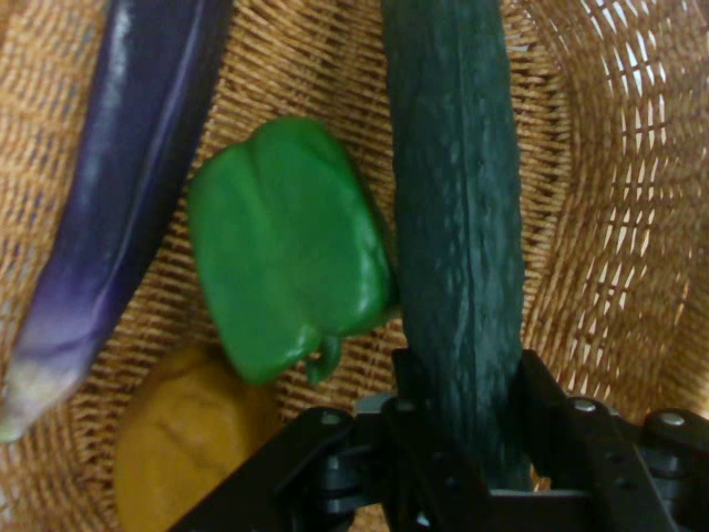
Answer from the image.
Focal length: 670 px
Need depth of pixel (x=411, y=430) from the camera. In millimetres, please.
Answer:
Roughly 124 millimetres.
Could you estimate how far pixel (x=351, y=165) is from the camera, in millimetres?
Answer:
Roughly 224 millimetres.
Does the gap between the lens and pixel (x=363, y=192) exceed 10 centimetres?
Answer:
Yes.
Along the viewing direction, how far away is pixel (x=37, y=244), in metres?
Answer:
Roughly 0.264 metres.
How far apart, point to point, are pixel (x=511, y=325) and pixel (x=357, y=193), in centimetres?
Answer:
Roughly 7.6 centimetres.
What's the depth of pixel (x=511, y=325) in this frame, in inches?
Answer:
Roughly 6.2 inches.
